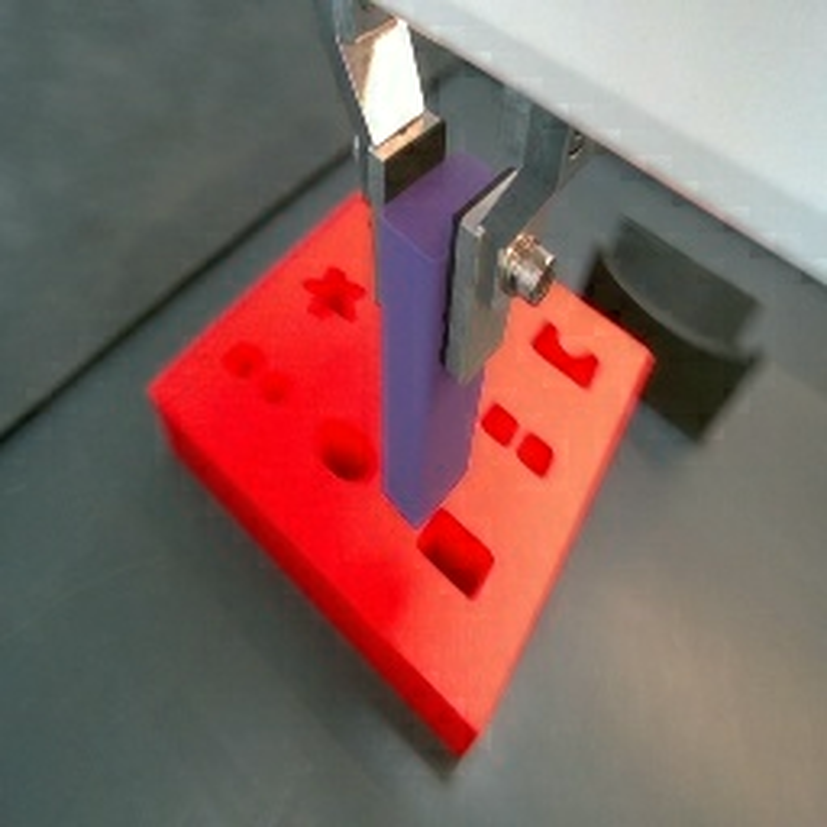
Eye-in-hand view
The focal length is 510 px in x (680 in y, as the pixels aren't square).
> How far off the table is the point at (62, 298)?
4 cm.
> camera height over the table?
29 cm.
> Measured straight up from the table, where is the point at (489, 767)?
0 cm.
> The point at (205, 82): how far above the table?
8 cm.
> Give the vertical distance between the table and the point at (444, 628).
5 cm.
